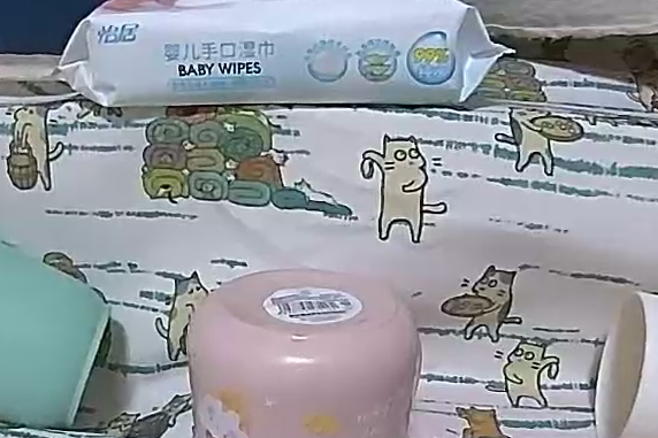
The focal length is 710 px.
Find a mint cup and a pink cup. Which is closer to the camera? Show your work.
Mint cup: at (8, 333), depth ≈ 31.2 cm
Pink cup: at (301, 360), depth ≈ 22.5 cm
Compare the depths: 22.5 < 31.2
Answer: pink cup
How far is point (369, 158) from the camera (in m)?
0.35
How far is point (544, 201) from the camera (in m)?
0.34
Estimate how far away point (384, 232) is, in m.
0.35
